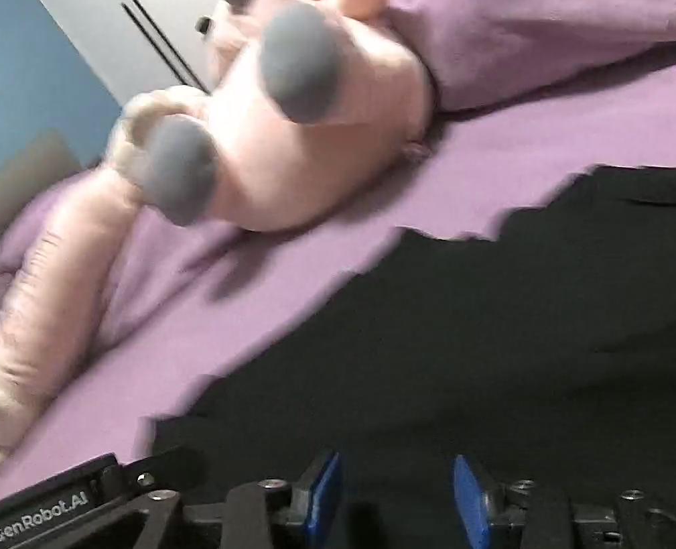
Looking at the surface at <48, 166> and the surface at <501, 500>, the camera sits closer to the surface at <501, 500>.
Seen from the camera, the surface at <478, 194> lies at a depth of 330 mm.
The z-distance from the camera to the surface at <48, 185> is 1590 mm.
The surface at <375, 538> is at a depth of 140 mm.
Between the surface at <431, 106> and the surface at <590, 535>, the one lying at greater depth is the surface at <431, 106>.
